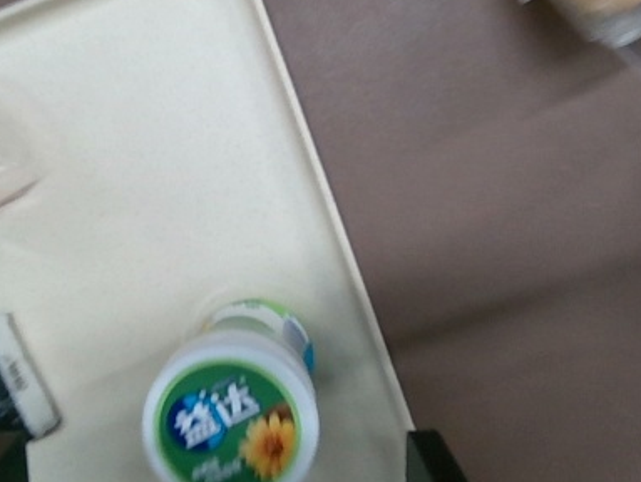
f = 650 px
From the viewpoint of this photo, the green gum at (231, 417) is 18.2 cm away.
The estimated distance from pixel (34, 412) to the green gum at (231, 417) is 12.8 cm.
The real-world distance between pixel (223, 293) and pixel (372, 355) is approximately 6.8 cm.
